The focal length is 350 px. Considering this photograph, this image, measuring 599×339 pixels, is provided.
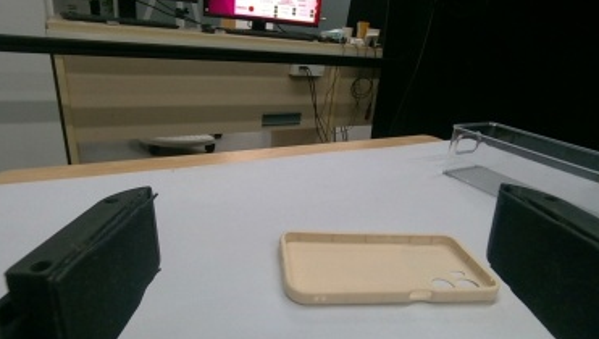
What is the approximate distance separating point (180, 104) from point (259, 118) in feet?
1.23

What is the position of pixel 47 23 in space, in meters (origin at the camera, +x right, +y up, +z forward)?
(-0.812, 0.471, 1.102)

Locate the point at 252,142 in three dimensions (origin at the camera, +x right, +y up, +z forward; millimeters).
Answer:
(-312, 176, 2326)

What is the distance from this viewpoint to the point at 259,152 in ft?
1.93

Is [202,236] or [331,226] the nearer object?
[202,236]

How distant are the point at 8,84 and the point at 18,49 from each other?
0.34m

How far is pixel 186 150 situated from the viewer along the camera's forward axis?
2140 mm

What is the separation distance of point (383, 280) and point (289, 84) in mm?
1466

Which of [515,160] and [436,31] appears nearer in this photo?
[515,160]

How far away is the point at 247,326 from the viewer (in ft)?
0.72

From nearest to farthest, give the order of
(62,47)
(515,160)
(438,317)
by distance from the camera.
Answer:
(438,317) < (515,160) < (62,47)

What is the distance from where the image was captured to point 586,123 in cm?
98.0

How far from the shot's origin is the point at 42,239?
27.4 centimetres

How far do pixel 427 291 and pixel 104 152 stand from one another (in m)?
2.01

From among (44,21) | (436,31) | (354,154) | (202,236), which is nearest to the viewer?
(202,236)

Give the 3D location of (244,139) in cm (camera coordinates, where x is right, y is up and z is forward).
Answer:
(-37.3, 20.1, 236.7)

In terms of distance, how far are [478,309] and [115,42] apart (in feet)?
3.55

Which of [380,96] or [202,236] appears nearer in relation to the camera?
[202,236]

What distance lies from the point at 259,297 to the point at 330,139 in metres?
1.69

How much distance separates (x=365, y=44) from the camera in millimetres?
1769

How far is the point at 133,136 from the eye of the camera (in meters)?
1.41

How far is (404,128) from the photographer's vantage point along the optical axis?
63.75 inches

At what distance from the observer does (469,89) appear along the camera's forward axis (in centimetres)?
130.9
